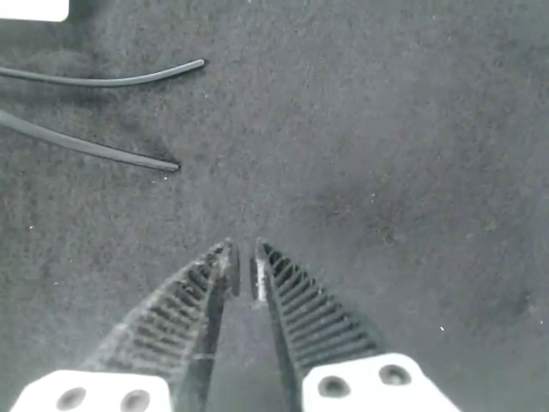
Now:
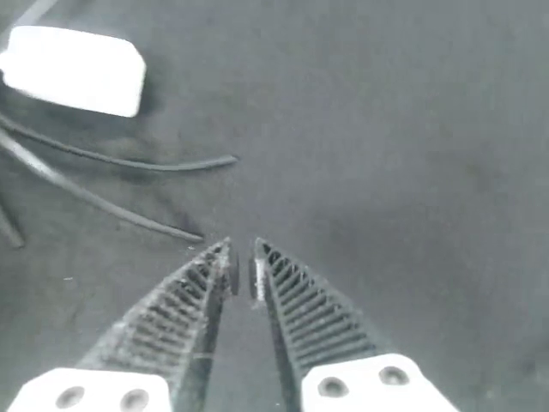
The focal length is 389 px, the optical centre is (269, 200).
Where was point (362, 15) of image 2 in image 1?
out of view
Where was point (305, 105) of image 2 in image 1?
out of view
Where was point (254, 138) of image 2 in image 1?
[226, 32]
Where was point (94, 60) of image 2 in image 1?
out of view
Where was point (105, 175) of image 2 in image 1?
[51, 100]
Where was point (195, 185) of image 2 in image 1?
[160, 101]
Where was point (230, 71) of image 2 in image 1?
out of view
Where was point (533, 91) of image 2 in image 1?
out of view
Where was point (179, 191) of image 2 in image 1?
[143, 111]
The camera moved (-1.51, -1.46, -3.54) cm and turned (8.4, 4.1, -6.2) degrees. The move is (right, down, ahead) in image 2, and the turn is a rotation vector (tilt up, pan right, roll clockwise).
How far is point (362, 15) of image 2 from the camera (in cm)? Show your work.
In image 1: out of view, so can't triangulate
Estimated depth ≈ 21.0 cm
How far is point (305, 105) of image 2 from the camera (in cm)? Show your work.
In image 1: out of view, so can't triangulate
Estimated depth ≈ 20.5 cm
